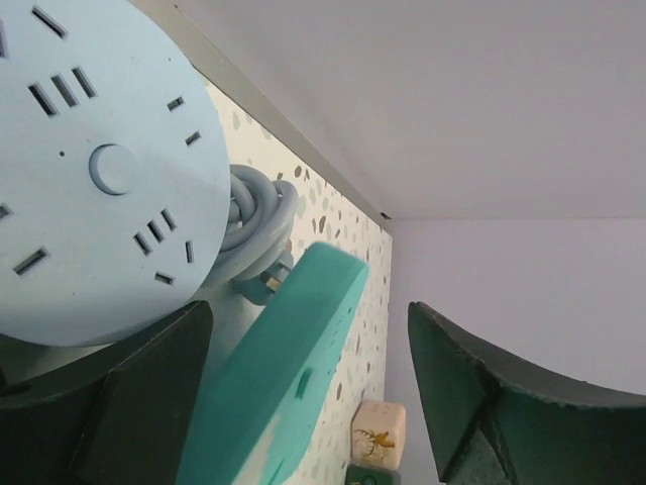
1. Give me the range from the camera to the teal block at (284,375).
157 mm.
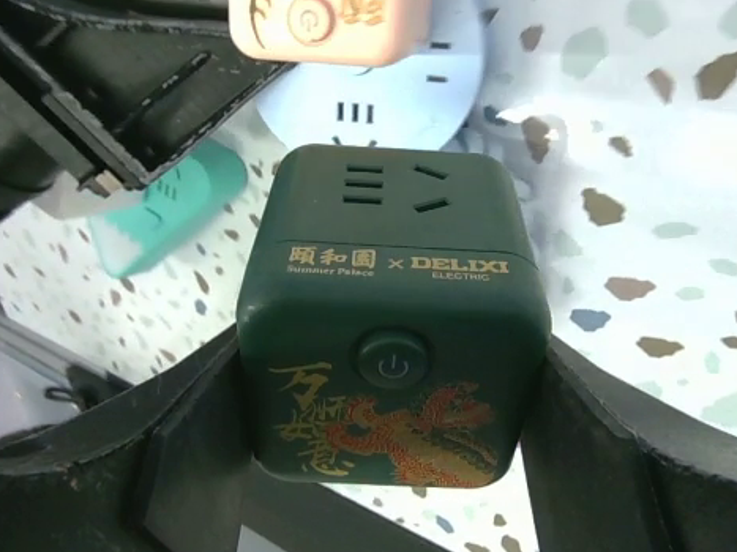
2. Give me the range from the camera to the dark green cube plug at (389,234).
118 mm.
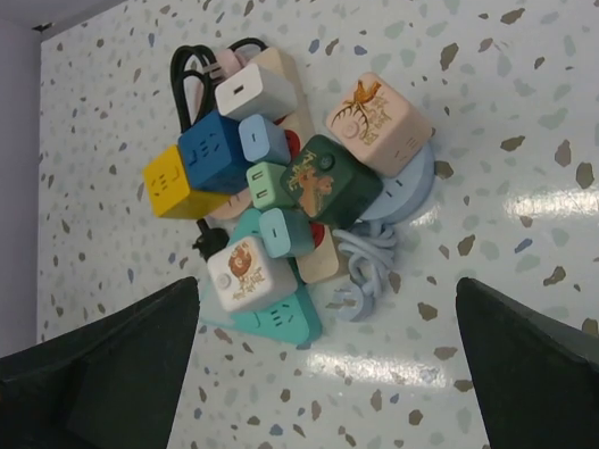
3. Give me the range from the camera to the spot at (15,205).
806 mm.
